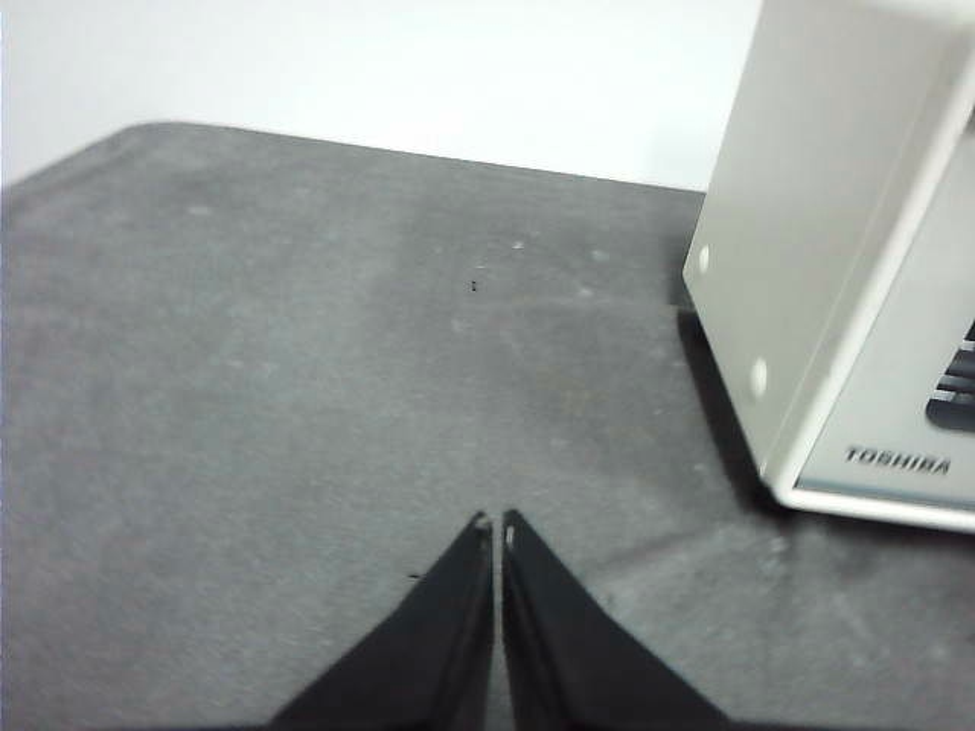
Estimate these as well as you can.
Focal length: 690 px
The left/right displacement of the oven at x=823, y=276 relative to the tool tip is 118 millimeters right.
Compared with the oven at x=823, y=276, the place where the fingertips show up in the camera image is lower.
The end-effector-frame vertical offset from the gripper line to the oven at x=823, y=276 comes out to 13 millimeters up.
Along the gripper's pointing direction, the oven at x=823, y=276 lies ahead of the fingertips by 146 millimeters.
